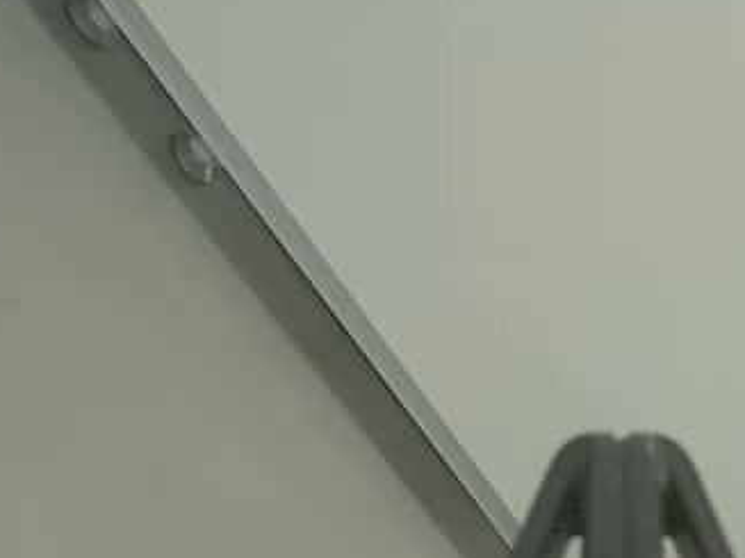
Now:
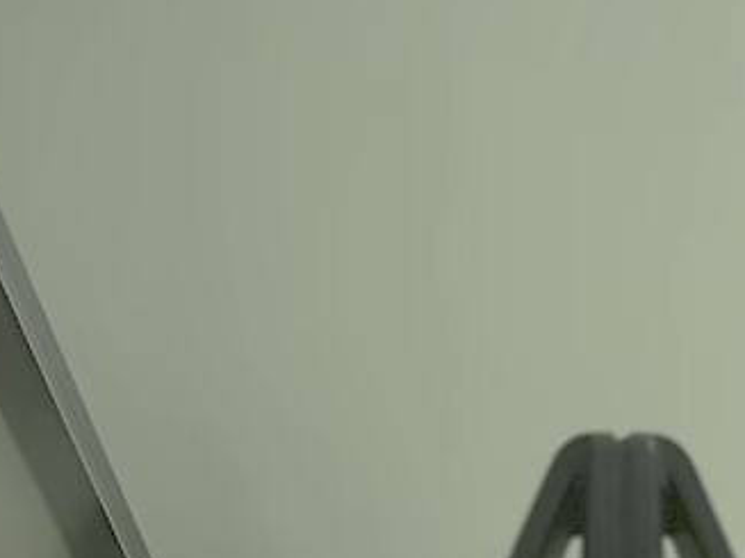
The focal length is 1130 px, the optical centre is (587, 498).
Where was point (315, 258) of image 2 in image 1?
[660, 300]
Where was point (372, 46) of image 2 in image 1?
[658, 86]
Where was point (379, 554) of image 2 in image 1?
out of view
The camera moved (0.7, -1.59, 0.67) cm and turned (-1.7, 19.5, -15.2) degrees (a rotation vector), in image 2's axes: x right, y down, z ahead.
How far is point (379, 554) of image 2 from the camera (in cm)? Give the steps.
Same point in image 1: out of view, so can't triangulate
Estimated depth ≈ 85.3 cm
